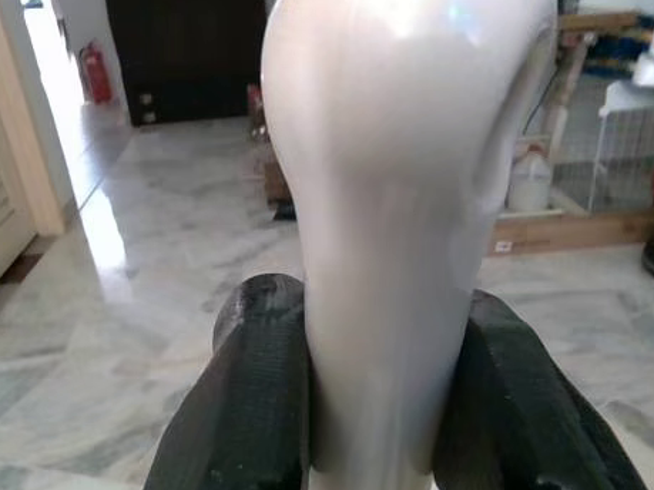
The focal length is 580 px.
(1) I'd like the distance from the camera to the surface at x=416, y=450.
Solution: 7.9 cm
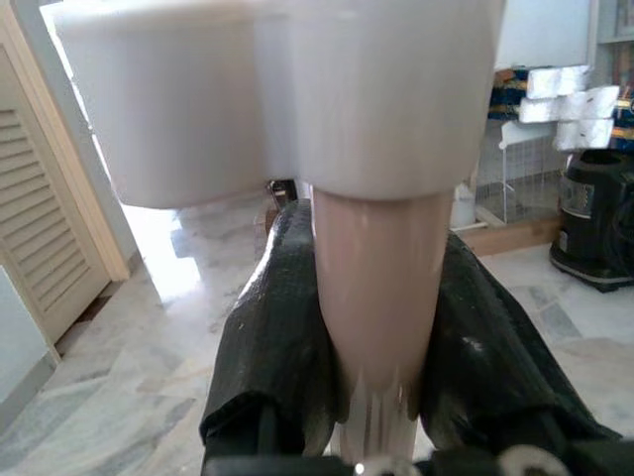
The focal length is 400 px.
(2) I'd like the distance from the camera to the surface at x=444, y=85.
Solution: 6.8 cm
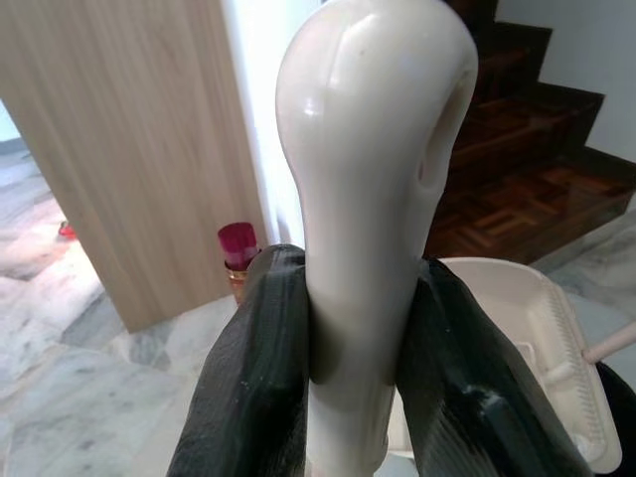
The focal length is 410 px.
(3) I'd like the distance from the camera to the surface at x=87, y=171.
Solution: 89.7 cm
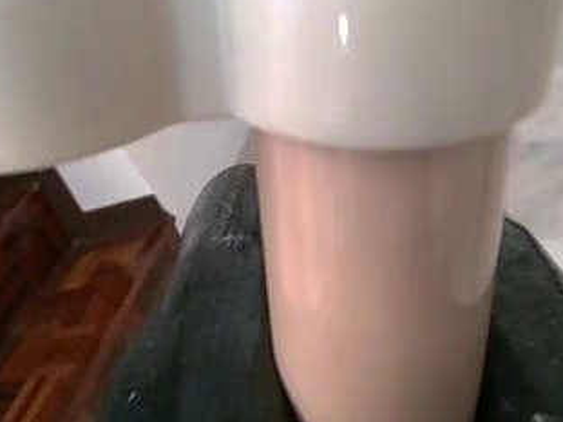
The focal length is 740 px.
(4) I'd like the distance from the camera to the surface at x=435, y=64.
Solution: 7.6 cm
